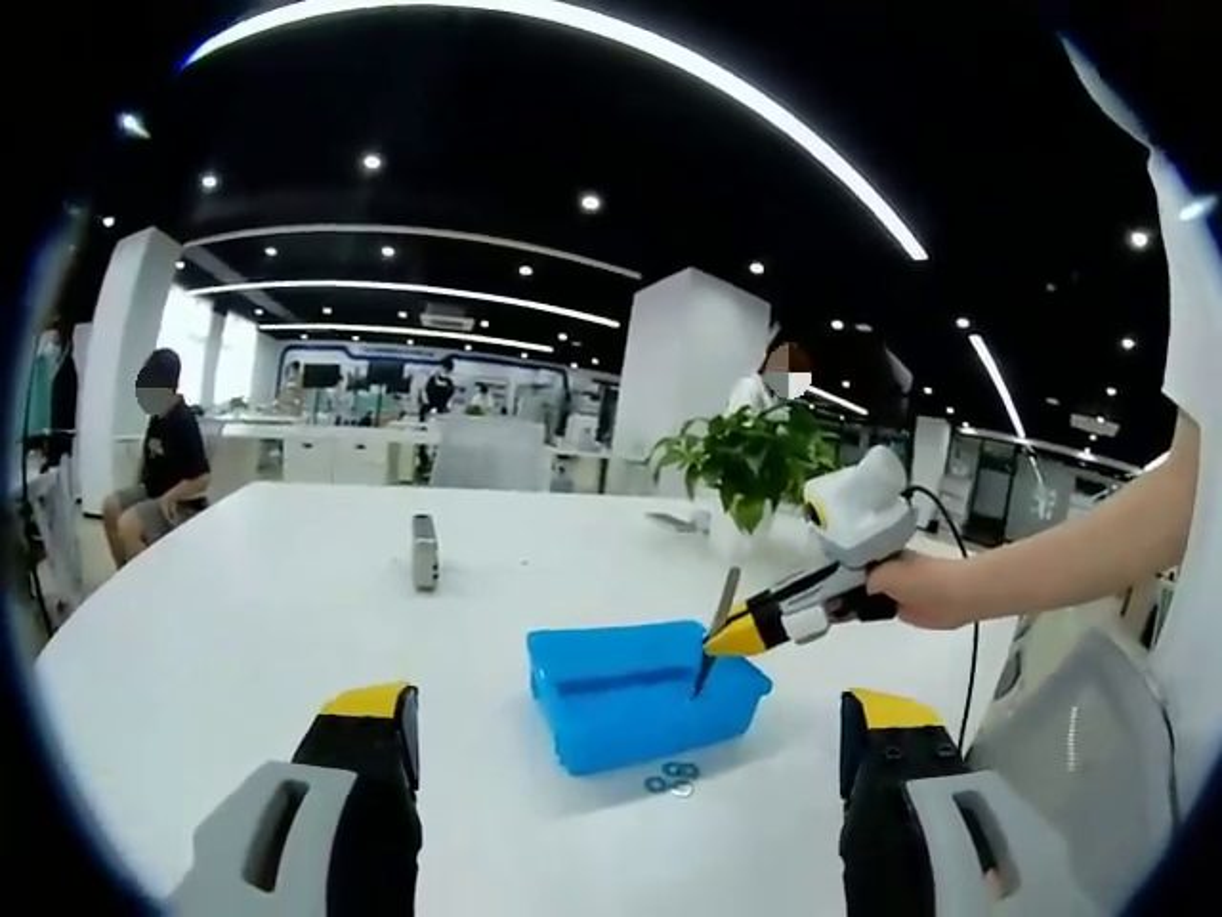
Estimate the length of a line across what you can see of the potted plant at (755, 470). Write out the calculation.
Actual span ≈ 22.0 cm
Edges: (717, 414), (778, 505)
Apparent span = sqrt((778 - 717)^2 + (505 - 414)^2) = 110 px
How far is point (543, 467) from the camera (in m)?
1.735
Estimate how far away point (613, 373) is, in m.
5.024
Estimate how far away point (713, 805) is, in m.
0.207
